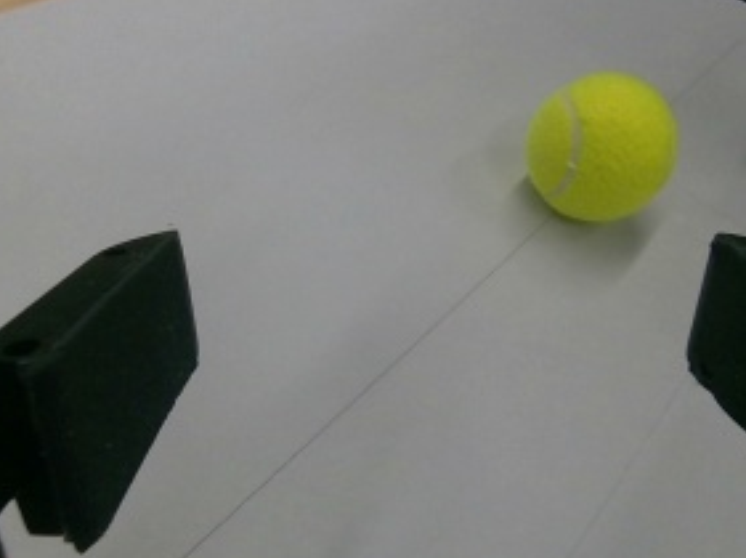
Is the fuzzy yellow tennis ball seen at (603, 123) small enough across to fit a 12 centimetres opening? Write 1 for yes and 0 for no. 1
Quick one: depth of the fuzzy yellow tennis ball seen at (603, 123)? Use a full sentence. The distance from the camera to the fuzzy yellow tennis ball seen at (603, 123) is 23.8 centimetres.
